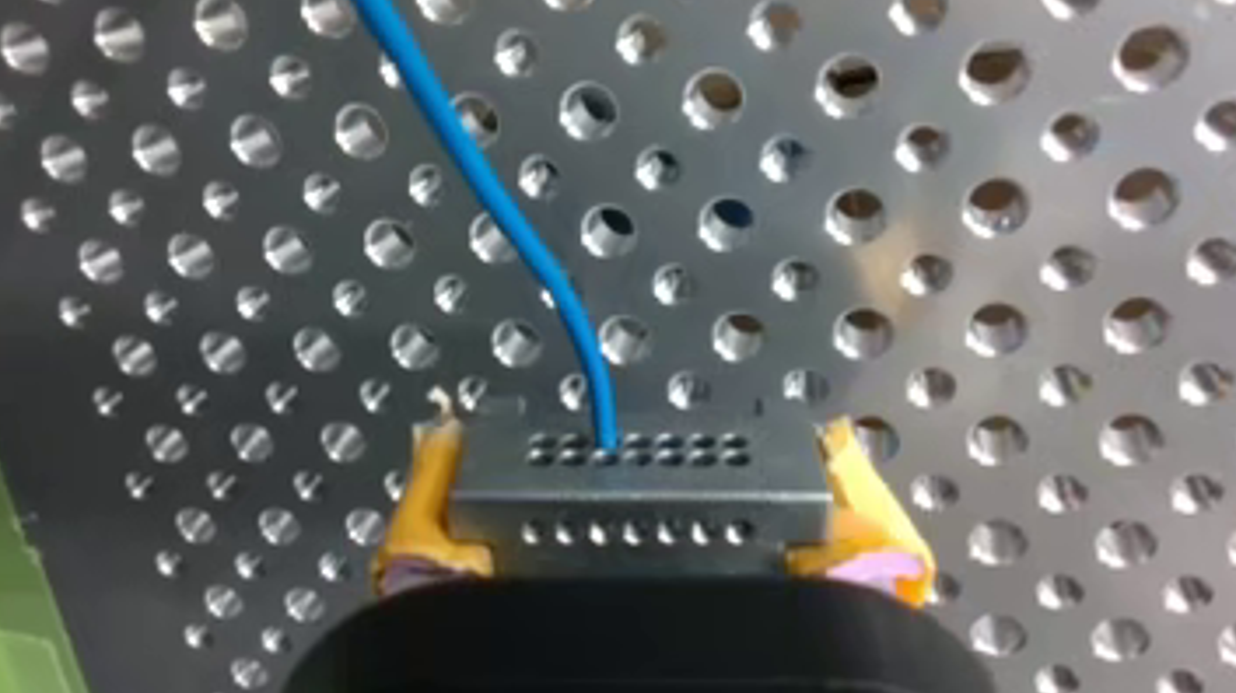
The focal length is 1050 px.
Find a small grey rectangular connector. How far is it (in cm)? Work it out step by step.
Location: (691, 505)
Edges: (453, 495), (828, 495)
Size in the image = 828 − 453 = 375 px
Actual size ≈ 4.0 cm
Distance = focal length × actual size ÷ size in the image = 1050 × 4.0 ÷ 375 = 11.2 cm
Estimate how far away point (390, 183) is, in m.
0.179
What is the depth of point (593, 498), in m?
0.113
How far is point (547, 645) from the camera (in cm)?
7.9
